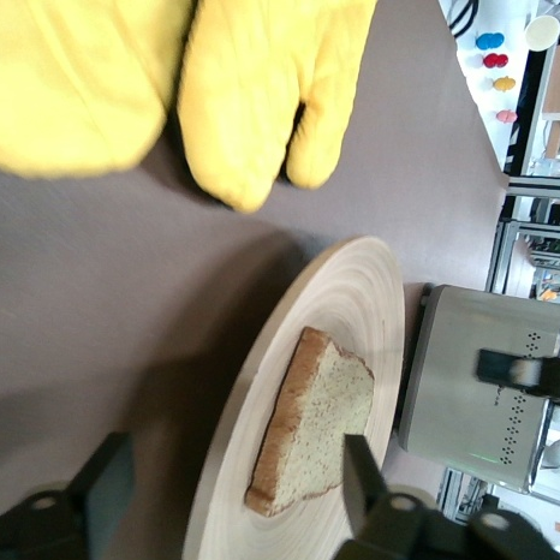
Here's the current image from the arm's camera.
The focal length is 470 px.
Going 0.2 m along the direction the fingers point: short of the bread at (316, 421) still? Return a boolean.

false

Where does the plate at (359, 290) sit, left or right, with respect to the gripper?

right

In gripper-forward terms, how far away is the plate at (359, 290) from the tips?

approx. 13.9 cm

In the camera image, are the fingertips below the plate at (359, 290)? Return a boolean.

true

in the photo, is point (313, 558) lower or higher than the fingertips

lower

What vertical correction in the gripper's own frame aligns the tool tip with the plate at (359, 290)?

up: 5.2 cm

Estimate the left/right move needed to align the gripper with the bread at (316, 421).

right: 3.6 cm

